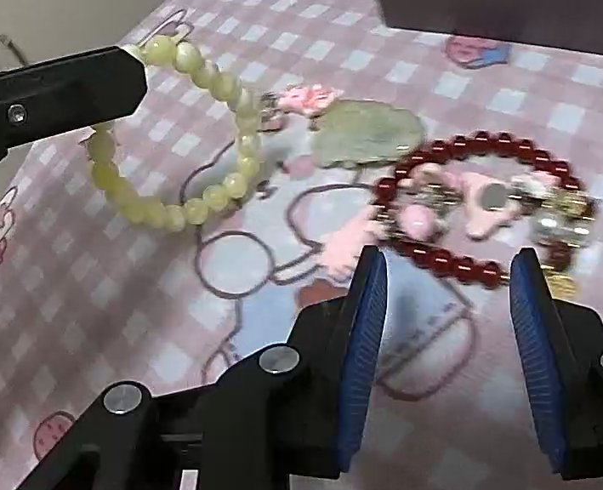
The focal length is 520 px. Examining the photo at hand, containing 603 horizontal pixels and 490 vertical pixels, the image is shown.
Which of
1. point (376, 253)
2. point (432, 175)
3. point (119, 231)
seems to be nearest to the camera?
point (376, 253)

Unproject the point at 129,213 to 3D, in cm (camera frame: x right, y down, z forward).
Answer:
(-5.6, -0.8, 16.6)

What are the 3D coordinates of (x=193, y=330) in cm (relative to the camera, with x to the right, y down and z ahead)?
(-3.7, 3.0, 17.6)

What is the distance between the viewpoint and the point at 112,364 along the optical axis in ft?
0.59

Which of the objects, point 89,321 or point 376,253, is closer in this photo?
point 376,253

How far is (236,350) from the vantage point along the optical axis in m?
0.17

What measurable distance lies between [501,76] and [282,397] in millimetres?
153

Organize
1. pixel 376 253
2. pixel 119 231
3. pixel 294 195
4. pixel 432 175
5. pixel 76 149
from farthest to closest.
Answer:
pixel 76 149 → pixel 119 231 → pixel 294 195 → pixel 432 175 → pixel 376 253

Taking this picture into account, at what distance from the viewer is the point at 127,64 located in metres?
0.14

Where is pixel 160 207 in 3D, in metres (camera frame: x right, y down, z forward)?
(-0.049, -0.011, 0.176)

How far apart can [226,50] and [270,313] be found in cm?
15.2

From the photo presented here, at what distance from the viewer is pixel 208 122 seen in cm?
23.2

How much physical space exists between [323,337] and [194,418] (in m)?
0.03

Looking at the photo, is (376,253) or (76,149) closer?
(376,253)

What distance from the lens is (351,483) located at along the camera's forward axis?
13.1cm

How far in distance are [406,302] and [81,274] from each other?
0.14m

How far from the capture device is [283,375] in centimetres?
8.2

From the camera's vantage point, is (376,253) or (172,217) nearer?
(376,253)

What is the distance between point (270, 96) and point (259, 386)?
168mm

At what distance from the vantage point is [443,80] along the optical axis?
190 mm

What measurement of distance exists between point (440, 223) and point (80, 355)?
0.14 m

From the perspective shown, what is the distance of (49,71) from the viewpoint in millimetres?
122

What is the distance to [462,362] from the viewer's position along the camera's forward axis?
0.445 ft
